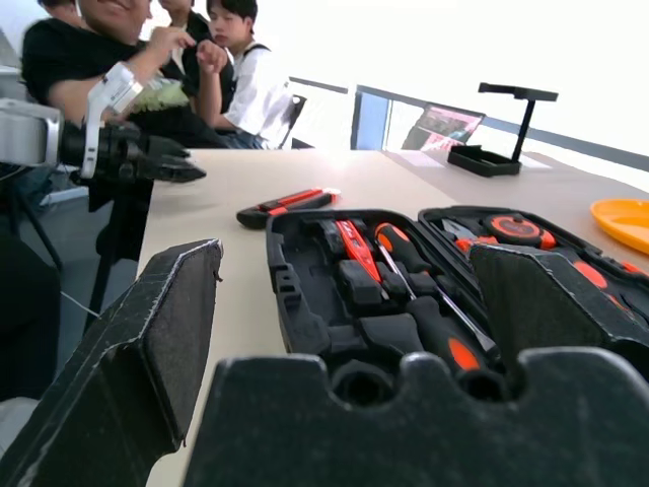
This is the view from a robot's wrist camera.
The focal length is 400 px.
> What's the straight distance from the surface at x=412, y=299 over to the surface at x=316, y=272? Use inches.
3.4 in
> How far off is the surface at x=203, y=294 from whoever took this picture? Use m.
0.087 m
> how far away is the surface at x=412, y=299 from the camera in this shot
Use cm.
27.7 cm
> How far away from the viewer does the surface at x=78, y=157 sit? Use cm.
40.5 cm
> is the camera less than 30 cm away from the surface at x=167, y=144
no
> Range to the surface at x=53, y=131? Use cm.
37.6 cm
